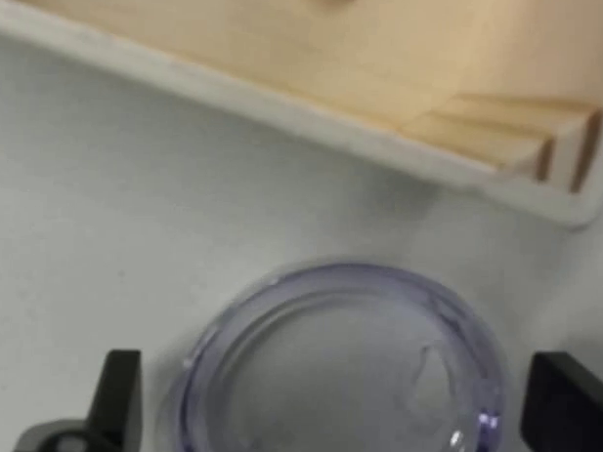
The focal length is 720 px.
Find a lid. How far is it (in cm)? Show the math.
Location: (336, 398)
Edges: (172, 405), (505, 396)
Size in pixels = sqrt((505 - 172)^2 + (405 - 396)^2) = 333 px
Actual size: about 8.2 cm
Distance from the camera = focal length * actual size / size in pixels = 720 * 8.2 / 333 = 17.7 cm
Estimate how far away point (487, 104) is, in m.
0.14
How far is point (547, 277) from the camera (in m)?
0.17
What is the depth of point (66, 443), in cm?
11.5
